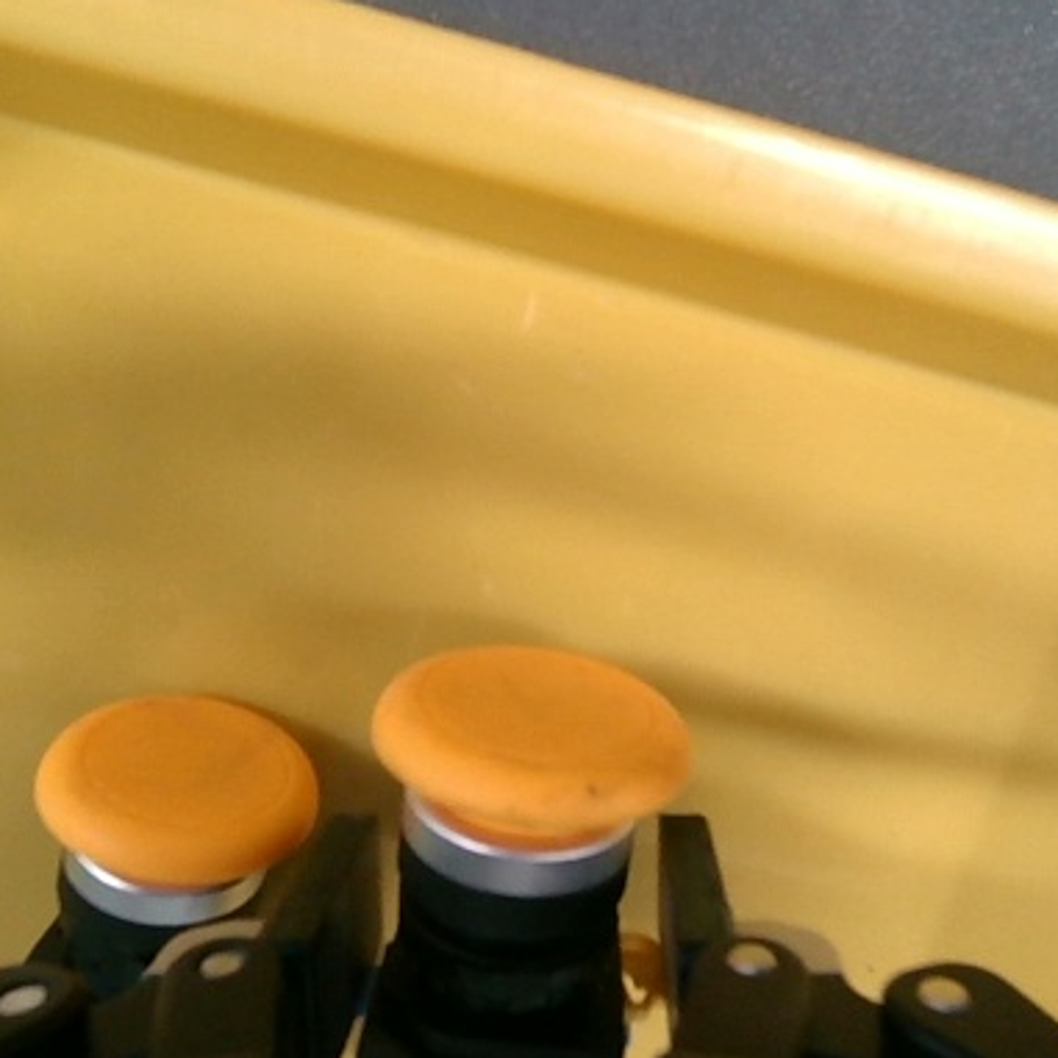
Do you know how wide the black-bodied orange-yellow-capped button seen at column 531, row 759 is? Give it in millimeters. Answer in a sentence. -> The span of the black-bodied orange-yellow-capped button seen at column 531, row 759 from edge to edge is 38 mm.
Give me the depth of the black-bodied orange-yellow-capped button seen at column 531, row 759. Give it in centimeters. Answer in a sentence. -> From the lens, the black-bodied orange-yellow-capped button seen at column 531, row 759 is about 12.1 cm away.
